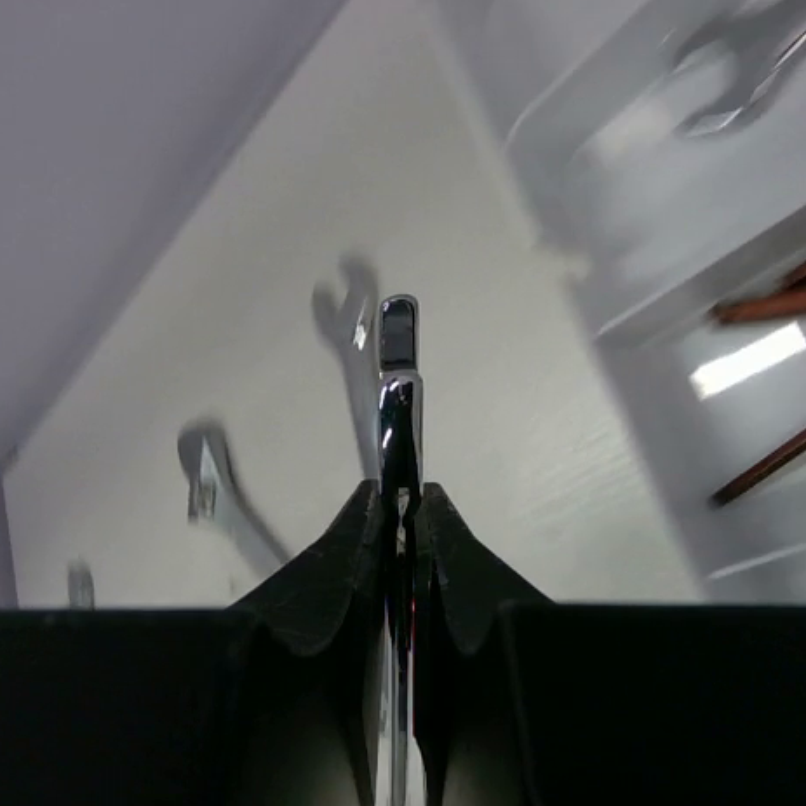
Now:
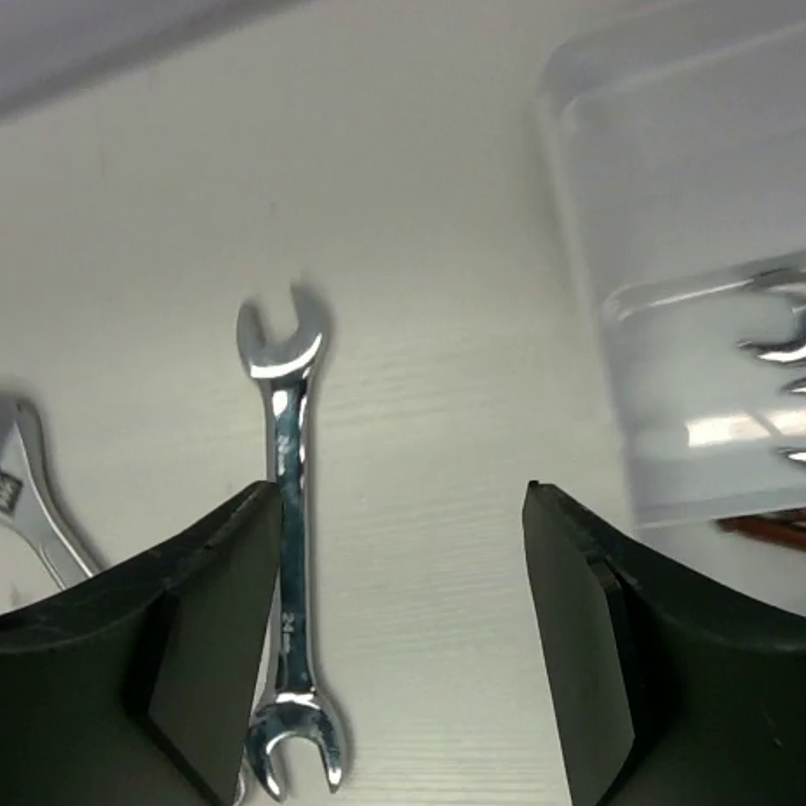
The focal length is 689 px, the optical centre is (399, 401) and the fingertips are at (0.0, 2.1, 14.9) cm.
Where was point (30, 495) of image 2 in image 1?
[221, 498]
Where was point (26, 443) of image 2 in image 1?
[215, 458]
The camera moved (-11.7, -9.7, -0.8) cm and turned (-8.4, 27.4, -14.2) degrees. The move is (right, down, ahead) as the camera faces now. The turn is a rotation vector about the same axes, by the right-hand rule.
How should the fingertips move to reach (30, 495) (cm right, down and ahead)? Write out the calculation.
In image 1: (221, 498)
Lens distortion: small
With the camera's turn undone = (221, 498) rotated by (8.4, -27.4, 14.2) degrees = (-225, 299)
Disparity in x = -225 - 30 = -255 px
Pixels from centre = -225 - 399 = -624 px
Depth = (focal length * move right - pixels from centre * move ahead) / disparity = (689 * (-11.7) - (-624) * (-0.8)) / (-255) = (-8061.3 - 499.2) / (-255) = -8560.5 / (-255) = 33.6 cm
Right of the camera: about -18.2 cm
Down from the camera: about 4.6 cm
Offset = (right, down, depth) - fingertips = (-18.2, 4.6, 33.6) - (0.0, 2.1, 14.9) = (-18.2, 2.5, 18.7) cm
Between the fingers? no
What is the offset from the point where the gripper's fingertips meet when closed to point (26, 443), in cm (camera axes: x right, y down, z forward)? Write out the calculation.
In image 1: (215, 458)
Lens distortion: small
With the camera's turn undone = (215, 458) rotated by (8.4, -27.4, 14.2) degrees = (-225, 246)
Disparity in x = -225 - 26 = -251 px
Pixels from centre = -225 - 399 = -624 px
Depth = (focal length * move right - pixels from centre * move ahead) / disparity = (689 * (-11.7) - (-624) * (-0.8)) / (-251) = (-8061.3 - 499.2) / (-251) = -8560.5 / (-251) = 34.1 cm
Right of the camera = (x - centre x) * depth / focal length = (26 - 399) * 34.1 / 689 = -18.5 cm
Down from the camera = (y - centre y) * depth / focal length = (443 - 401) * 34.1 / 689 = 2.1 cm
Offset = (right, down, depth) - fingertips = (-18.5, 2.1, 34.1) - (0.0, 2.1, 14.9) = (-18.5, 0.0, 19.2) cm
Between the fingers? no
